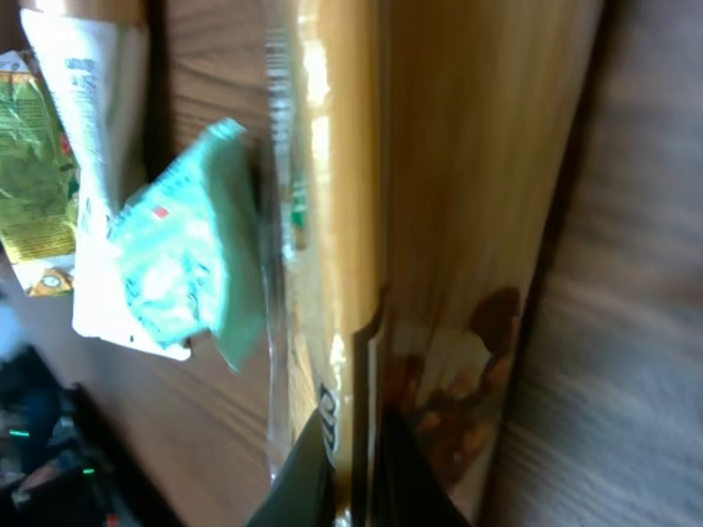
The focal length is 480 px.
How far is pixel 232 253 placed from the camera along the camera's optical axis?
6.37 inches

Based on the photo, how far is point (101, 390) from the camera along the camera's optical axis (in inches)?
18.89

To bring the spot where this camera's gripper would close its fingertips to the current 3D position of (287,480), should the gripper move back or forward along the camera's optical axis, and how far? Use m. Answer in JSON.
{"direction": "back", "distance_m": 0.030}

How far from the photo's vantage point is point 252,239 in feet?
0.56

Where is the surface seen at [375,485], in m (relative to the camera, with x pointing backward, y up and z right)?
(-0.077, -0.036, 0.004)

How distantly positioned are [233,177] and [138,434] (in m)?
0.36

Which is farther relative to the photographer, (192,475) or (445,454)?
(192,475)

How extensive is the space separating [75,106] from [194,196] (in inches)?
3.16

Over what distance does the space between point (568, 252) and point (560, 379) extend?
3.4cm

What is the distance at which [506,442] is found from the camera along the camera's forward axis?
0.14 metres

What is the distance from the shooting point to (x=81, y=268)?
0.839 ft

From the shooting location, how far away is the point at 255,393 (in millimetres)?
240

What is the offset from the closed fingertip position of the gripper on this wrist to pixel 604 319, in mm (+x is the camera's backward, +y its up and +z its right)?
(-12, 22, 57)

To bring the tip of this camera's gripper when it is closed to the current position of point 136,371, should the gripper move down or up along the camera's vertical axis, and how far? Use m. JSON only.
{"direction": "down", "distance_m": 0.051}

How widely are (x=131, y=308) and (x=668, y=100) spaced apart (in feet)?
0.66

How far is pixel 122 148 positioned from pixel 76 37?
4.4 centimetres

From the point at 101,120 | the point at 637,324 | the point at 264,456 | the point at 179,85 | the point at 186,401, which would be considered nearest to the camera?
the point at 637,324

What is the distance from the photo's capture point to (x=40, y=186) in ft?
0.90

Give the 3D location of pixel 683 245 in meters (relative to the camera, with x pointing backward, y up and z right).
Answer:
(-0.092, 0.004, 0.065)

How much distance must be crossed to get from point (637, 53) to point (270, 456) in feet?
0.76

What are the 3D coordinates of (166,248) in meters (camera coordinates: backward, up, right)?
(-0.182, 0.006, -0.071)

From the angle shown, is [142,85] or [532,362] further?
[142,85]

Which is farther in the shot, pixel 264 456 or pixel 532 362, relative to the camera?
pixel 264 456

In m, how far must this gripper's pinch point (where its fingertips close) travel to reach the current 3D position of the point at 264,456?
0.18

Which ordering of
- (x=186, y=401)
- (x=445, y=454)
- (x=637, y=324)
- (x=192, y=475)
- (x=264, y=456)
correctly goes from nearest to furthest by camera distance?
(x=637, y=324) → (x=445, y=454) → (x=264, y=456) → (x=186, y=401) → (x=192, y=475)

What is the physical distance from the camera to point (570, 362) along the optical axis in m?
0.12

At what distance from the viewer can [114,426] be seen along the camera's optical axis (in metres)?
0.48
